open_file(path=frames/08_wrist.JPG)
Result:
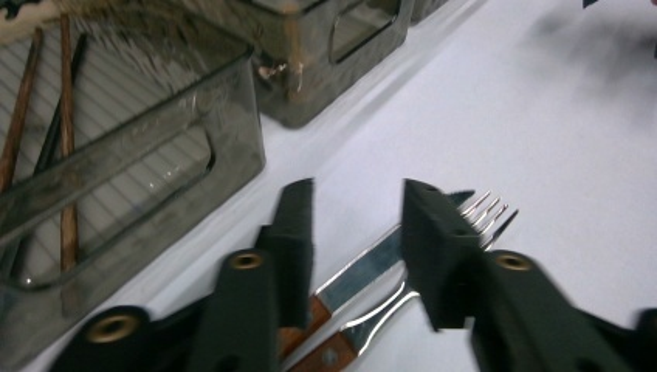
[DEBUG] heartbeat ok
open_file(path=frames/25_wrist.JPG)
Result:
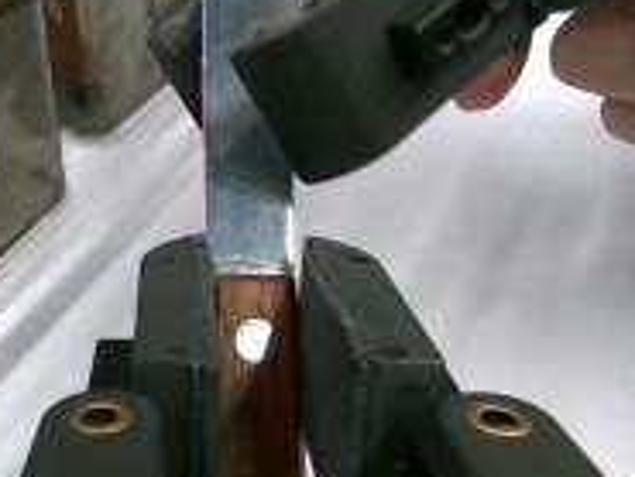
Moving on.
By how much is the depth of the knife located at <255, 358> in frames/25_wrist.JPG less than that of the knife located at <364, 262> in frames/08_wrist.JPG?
75 mm
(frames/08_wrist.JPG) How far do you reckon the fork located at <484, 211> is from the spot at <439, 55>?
155 mm
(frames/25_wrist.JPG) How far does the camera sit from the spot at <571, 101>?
322 mm
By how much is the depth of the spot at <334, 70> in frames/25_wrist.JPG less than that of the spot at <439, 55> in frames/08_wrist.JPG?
186 mm
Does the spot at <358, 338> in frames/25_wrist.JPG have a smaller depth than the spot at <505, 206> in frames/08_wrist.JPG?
Yep
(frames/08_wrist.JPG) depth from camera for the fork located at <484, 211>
192 mm
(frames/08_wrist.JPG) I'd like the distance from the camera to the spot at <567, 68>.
283 mm
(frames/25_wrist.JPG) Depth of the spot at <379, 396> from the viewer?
76 mm
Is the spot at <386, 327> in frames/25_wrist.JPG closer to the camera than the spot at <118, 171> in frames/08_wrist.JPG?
Yep
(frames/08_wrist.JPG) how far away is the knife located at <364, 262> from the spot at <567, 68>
258 mm
